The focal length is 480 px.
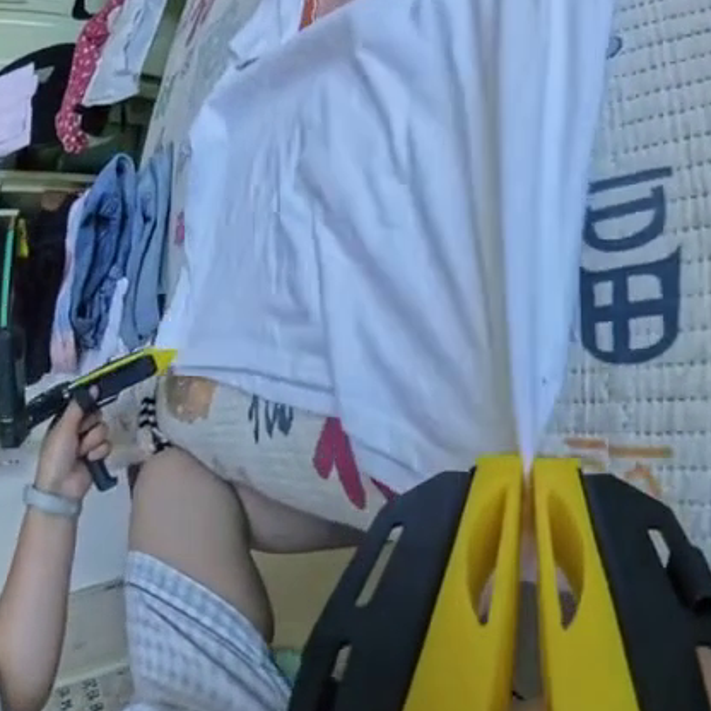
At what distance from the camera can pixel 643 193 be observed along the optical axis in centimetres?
19.6

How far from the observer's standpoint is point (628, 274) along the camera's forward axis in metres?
0.20

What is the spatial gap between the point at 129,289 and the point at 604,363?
0.80 meters

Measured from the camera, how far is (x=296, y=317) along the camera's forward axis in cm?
42.8

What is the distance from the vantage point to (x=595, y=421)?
0.21 meters

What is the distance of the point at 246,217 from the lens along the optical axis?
0.52 metres

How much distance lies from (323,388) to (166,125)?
2.710ft

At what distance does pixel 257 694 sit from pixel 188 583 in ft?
0.57

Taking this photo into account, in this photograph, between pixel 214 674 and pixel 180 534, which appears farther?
pixel 180 534

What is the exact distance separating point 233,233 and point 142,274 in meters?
0.34

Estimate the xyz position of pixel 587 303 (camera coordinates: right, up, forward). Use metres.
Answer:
(0.110, 0.029, 0.218)

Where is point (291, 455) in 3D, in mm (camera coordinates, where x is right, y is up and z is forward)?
(-63, -91, 461)

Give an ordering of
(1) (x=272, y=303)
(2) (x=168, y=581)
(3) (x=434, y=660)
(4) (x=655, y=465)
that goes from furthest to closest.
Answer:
(2) (x=168, y=581) > (1) (x=272, y=303) > (4) (x=655, y=465) > (3) (x=434, y=660)

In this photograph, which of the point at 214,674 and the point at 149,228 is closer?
the point at 214,674

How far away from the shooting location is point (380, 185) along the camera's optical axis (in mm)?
340

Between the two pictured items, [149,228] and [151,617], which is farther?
[149,228]

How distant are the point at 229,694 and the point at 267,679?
0.05 m

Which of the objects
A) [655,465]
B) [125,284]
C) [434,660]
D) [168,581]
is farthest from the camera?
[125,284]

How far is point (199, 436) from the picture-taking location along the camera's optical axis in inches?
25.72

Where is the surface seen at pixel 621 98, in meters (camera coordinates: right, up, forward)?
(0.120, 0.139, 0.208)

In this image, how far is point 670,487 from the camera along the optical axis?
17.1 cm

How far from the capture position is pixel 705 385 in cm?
16.4

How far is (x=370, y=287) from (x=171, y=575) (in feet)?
1.60
